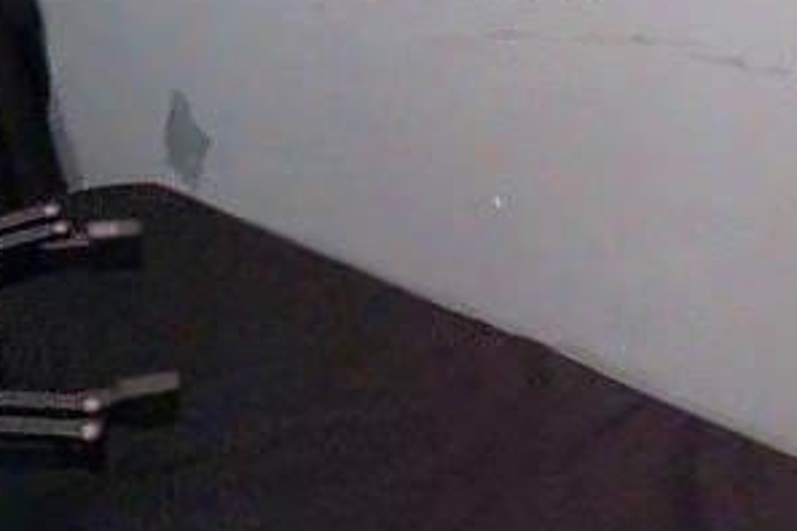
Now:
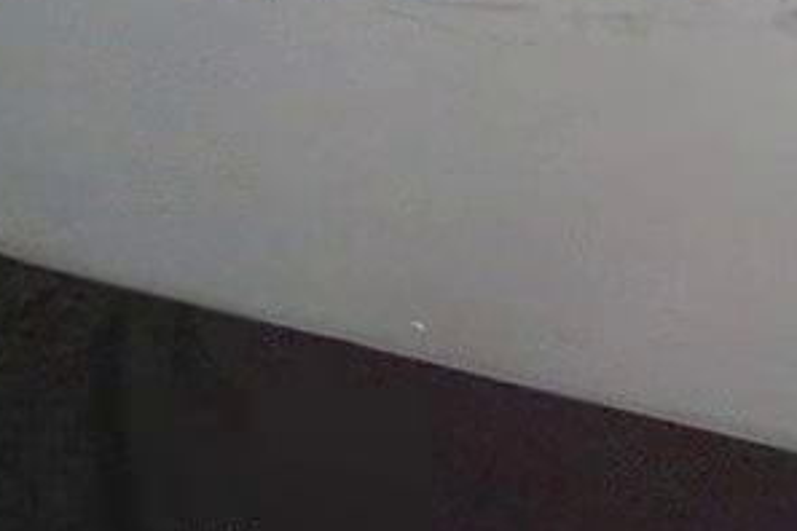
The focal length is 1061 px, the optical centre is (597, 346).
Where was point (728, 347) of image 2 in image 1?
out of view
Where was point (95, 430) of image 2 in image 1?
out of view
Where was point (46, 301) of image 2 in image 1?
[629, 417]
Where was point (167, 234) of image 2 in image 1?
[743, 372]
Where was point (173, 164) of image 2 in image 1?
[764, 312]
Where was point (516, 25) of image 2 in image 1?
out of view
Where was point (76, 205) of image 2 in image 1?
[664, 333]
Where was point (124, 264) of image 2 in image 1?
[695, 391]
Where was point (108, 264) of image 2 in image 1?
[680, 389]
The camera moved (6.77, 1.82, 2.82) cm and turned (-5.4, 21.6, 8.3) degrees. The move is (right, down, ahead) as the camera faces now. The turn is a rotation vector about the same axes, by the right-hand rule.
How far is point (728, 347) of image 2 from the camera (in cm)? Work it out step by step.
In image 1: out of view, so can't triangulate
Depth ≈ 40.7 cm
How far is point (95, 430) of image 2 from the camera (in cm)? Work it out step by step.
In image 1: out of view, so can't triangulate
Depth ≈ 39.4 cm
